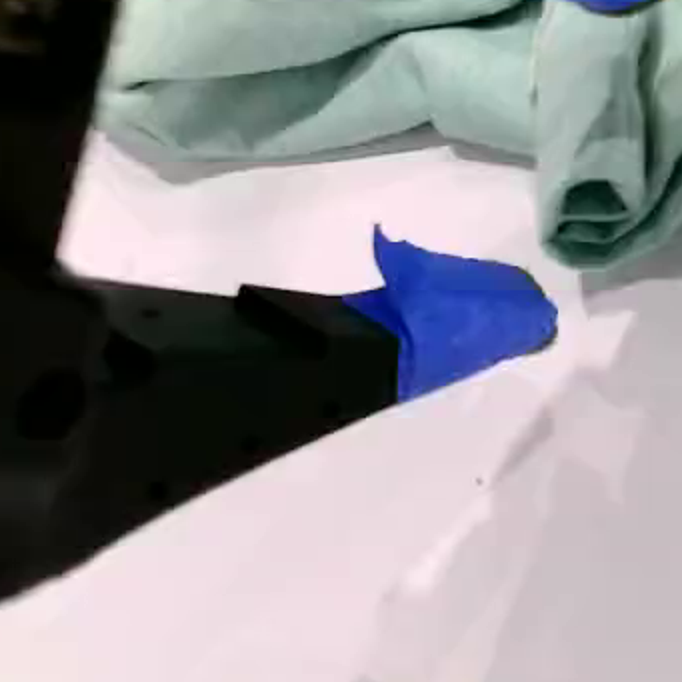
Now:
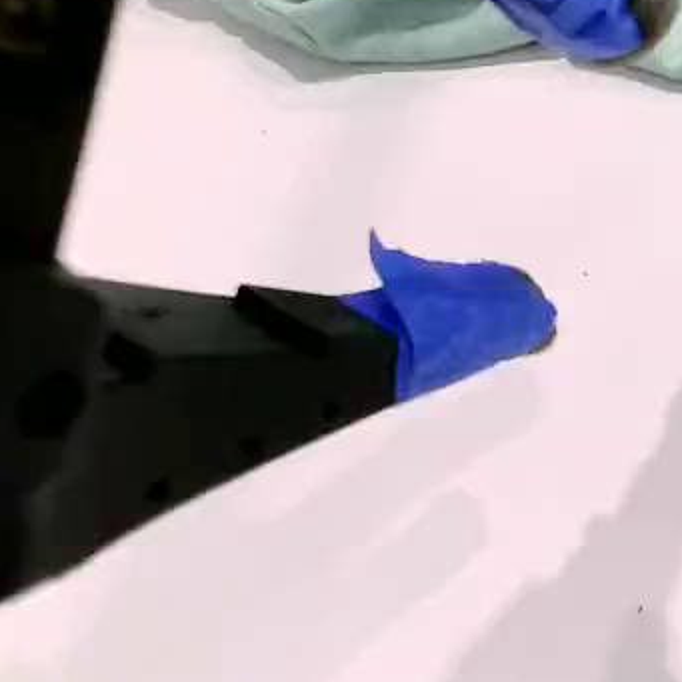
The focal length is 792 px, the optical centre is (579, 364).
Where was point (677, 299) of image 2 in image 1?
[607, 456]
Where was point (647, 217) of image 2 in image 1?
[563, 338]
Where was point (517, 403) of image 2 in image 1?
[419, 609]
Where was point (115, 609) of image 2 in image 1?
out of view
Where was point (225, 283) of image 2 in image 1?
hidden
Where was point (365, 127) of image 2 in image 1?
[233, 242]
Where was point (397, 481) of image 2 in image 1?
out of view
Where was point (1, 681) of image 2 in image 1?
out of view
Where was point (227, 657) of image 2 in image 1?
out of view
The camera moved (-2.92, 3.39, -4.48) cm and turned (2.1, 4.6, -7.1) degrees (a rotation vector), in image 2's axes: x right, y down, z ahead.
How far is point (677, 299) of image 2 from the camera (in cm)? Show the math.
Same point in image 1: (607, 456)
Lens distortion: small
Corrected for the turn = (607, 456) rotated by (-2.1, -4.6, 7.1) degrees = (530, 484)
Shift in y = 484 - 299 = 185 px
Pixels from centre = 484 - 364 = 120 px
Depth = (focal length × move down - pixels from centre × move ahead) / shift = (792 × 3.39 - 120 × (-4.48)) / 185 = (2684.88 - (-537.6)) / 185 = 3222.48 / 185 = 17.4 cm
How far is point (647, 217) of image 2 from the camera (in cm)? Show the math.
Same point in image 1: (563, 338)
Lens distortion: small
Corrected for the turn = (563, 338) rotated by (-2.1, -4.6, 7.1) degrees = (501, 361)
Shift in x = 501 - 647 = -146 px
Pixels from centre = 501 - 579 = -78 px
Depth = (focal length × move right - pixels from centre × move ahead) / shift = (792 × (-2.92) - (-78) × (-4.48)) / (-146) = (-2312.64 - 349.44) / (-146) = -2662.08 / (-146) = 18.2 cm
